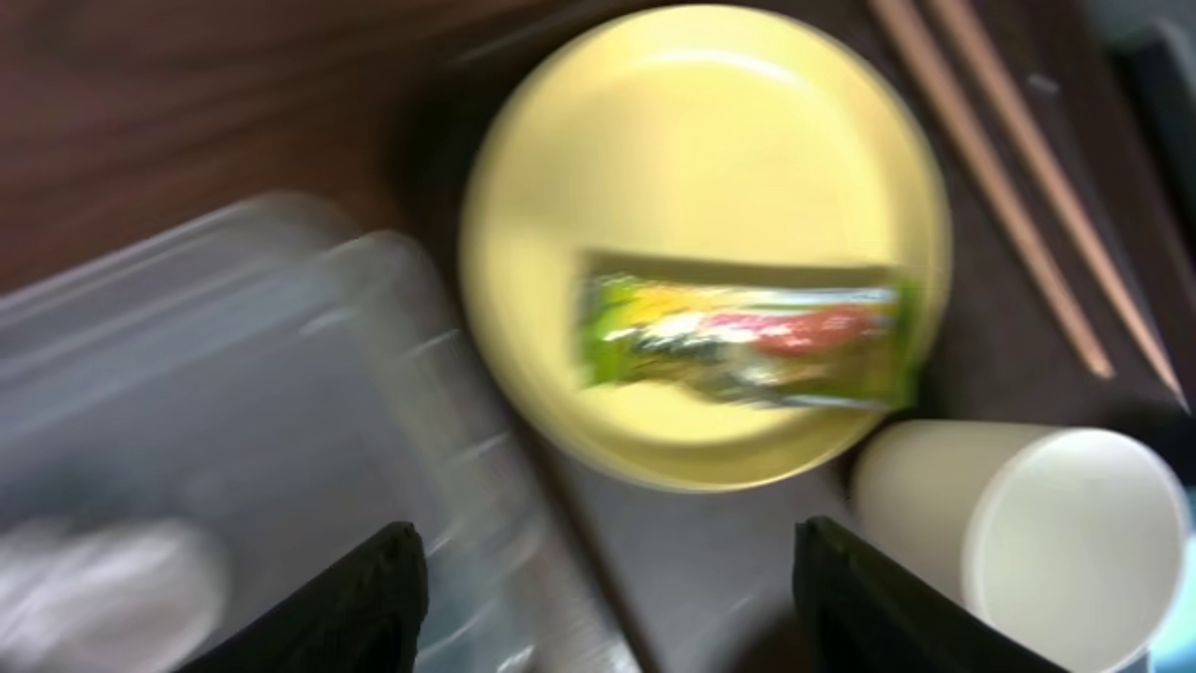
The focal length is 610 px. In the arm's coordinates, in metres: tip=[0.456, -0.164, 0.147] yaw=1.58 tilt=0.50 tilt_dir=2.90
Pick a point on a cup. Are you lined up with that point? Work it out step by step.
Cup: pixel (1028, 515)
Where the gripper would land: (549, 433)
Gap right in the picture ≈ 0.182 m
Gap up in the picture ≈ -0.029 m
Picture right, in the arm's axes = (cos(yaw), sin(yaw)) = (cos(1.58), sin(1.58)) = (-0.009, 1.000)
Picture up, in the arm's axes = (-sin(yaw), cos(yaw)) = (-1.000, -0.009)
Move = gap right × picture right + gap up × picture up = 0.182 × (-0.009, 1.000) + (-0.029) × (-1.000, -0.009) = (0.027, 0.182) m
Goal = tip + move = (0.456, -0.164) + (0.027, 0.182) = (0.483, 0.018) m
Distance to move = √(0.027² + 0.182²) = 0.184 m
Lined up (within 0.02 m)? 0.184 ≥ 0.02, so no
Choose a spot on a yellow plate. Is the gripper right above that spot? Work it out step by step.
Yellow plate: pixel (703, 141)
Where the gripper would land: (549, 433)
Gap right in the picture ≈ 0.061 m
Gap up in the picture ≈ 0.119 m
Picture right, in the arm's axes = (cos(yaw), sin(yaw)) = (cos(1.58), sin(1.58)) = (-0.009, 1.000)
Picture up, in the arm's axes = (-sin(yaw), cos(yaw)) = (-1.000, -0.009)
Move = gap right × picture right + gap up × picture up = 0.061 × (-0.009, 1.000) + 0.119 × (-1.000, -0.009) = (-0.120, 0.060) m
Goal = tip + move = (0.456, -0.164) + (-0.120, 0.060) = (0.336, -0.104) m
Distance to move = √((-0.120)² + 0.060²) = 0.134 m
Lined up (within 0.02 m)? 0.134 ≥ 0.02, so no
